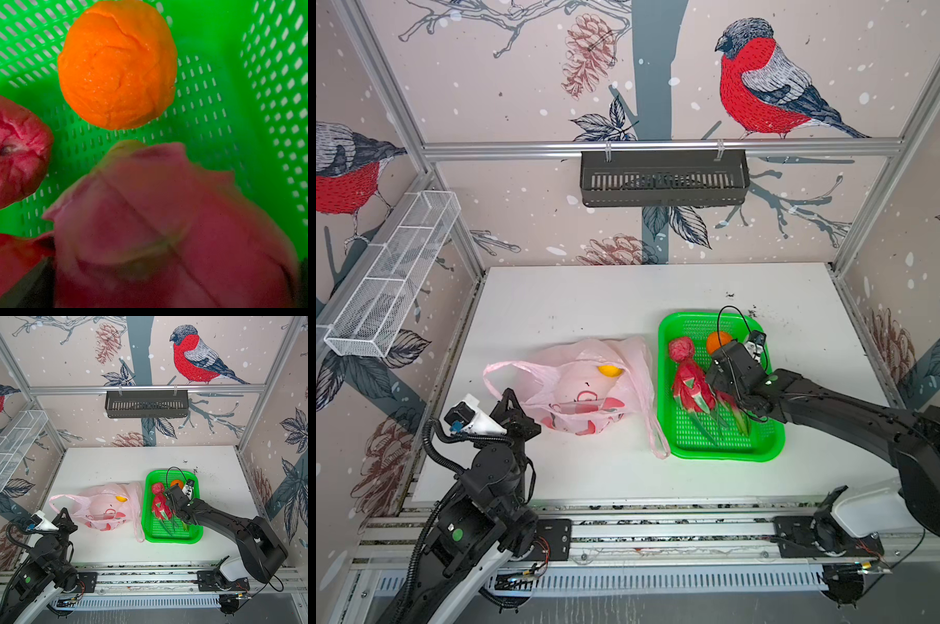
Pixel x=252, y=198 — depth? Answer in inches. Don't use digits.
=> six inches
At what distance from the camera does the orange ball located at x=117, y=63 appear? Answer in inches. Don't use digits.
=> five inches
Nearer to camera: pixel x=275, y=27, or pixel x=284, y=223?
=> pixel x=275, y=27
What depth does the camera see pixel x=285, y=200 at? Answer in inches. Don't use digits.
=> six inches
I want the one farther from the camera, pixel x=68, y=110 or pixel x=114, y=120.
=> pixel x=68, y=110
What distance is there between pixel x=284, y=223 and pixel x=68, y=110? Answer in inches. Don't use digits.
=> seven inches
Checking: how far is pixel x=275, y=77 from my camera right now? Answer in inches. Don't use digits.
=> five inches
